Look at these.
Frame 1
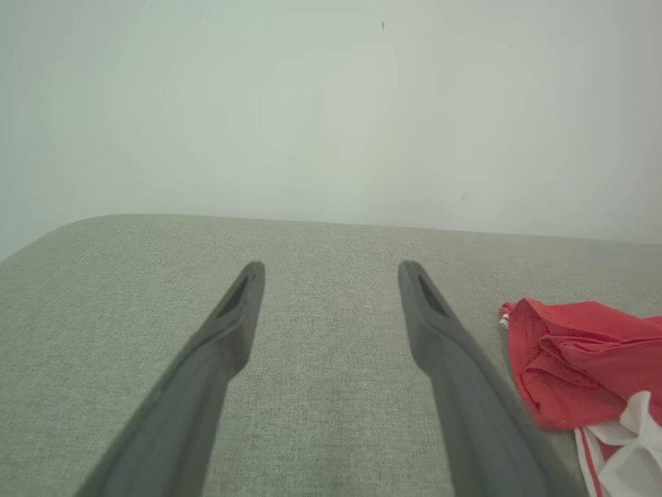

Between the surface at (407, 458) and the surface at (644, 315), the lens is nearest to the surface at (407, 458).
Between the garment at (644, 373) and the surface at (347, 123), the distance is 0.488 metres.
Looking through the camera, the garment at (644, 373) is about 0.186 metres away.
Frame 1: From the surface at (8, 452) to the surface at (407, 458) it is 0.219 metres.
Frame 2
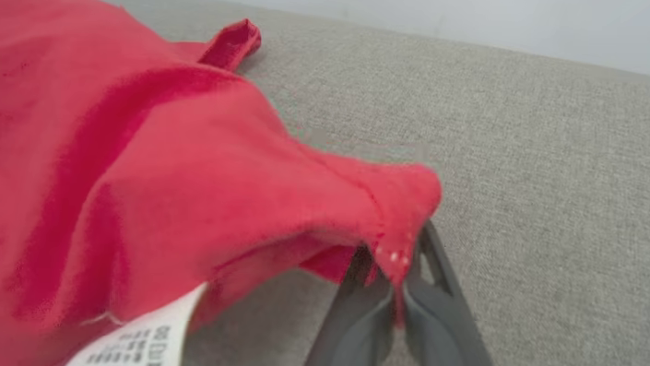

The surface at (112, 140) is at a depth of 0.132 metres.
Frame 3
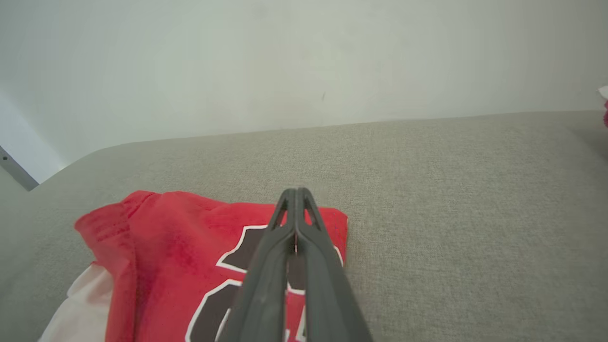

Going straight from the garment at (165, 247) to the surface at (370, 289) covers 0.156 metres.
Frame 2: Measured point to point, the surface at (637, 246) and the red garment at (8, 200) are 0.197 metres apart.
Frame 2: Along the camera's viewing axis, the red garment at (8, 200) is 0.132 metres out.
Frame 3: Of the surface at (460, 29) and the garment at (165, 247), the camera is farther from the surface at (460, 29).
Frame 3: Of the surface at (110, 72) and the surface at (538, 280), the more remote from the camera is the surface at (110, 72).
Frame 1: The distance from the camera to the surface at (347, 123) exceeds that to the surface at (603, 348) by 0.355 metres.
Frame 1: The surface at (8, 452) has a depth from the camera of 0.165 metres.
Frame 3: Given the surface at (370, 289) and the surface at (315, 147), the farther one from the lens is the surface at (315, 147).
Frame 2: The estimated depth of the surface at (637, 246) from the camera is 0.149 metres.
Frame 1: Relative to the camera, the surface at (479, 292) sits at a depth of 0.310 metres.
